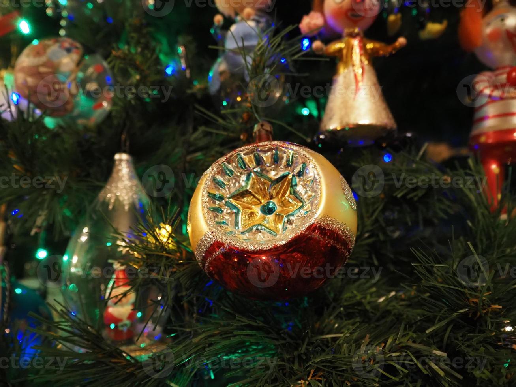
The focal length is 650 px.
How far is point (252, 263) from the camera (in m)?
0.278
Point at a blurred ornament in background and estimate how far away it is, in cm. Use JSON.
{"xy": [100, 258], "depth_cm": 34.7}
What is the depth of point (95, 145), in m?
0.415
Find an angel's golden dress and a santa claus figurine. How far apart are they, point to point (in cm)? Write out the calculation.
Angel's golden dress: pixel (357, 92), depth ~ 36.7 cm
Santa claus figurine: pixel (120, 307), depth ~ 33.8 cm
Difference in the image plane ~ 17.4 cm
Depth difference = 36.7 - 33.8 = 2.9 cm
Total distance = sqrt(difference in the image plane**2 + depth difference**2) = sqrt(17.4**2 + 2.9**2) = 17.6 cm
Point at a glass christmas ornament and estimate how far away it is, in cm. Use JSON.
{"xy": [271, 221], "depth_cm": 29.1}
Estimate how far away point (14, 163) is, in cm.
36.4
